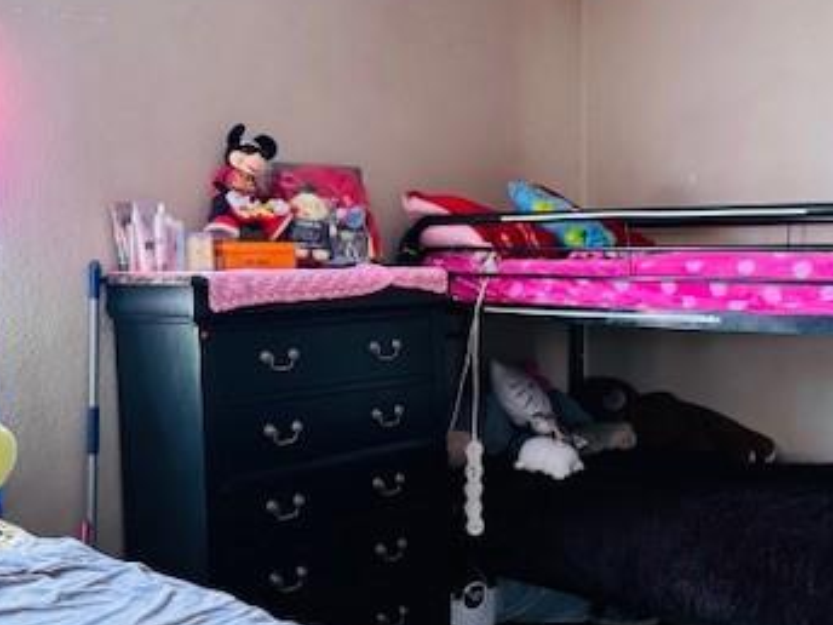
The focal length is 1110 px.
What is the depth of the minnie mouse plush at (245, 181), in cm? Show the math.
Edge pixels: (244, 124), (244, 238)
Real span ≈ 31.4 cm
Span in pixels = 238 − 124 = 114 px
Depth = focal length × real span ÷ span in pixels = 1110 × 31.4 ÷ 114 = 305.7 cm
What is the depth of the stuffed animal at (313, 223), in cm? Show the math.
Edge pixels: (310, 191), (313, 264)
Real span ≈ 20.4 cm
Span in pixels = √((313 − 310)² + (264 − 191)²) = 73 px
Depth = focal length × real span ÷ span in pixels = 1110 × 20.4 ÷ 73 = 310.2 cm
